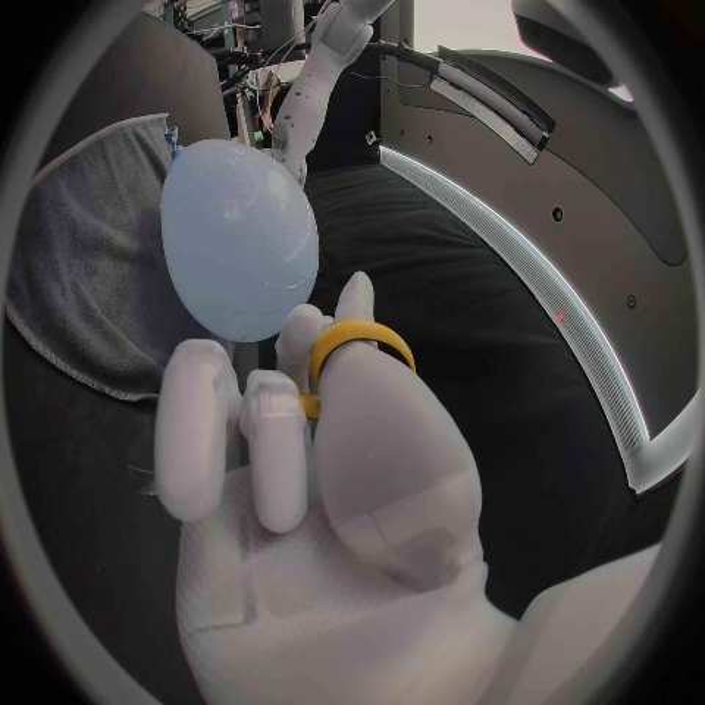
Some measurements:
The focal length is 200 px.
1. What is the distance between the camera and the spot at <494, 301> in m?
1.05
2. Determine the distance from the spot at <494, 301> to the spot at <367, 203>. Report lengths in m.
1.31
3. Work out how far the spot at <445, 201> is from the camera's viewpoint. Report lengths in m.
1.67
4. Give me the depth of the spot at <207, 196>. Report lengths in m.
0.12
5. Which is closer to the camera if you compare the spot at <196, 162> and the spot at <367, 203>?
spot at <196, 162>
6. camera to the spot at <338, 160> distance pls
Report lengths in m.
2.37
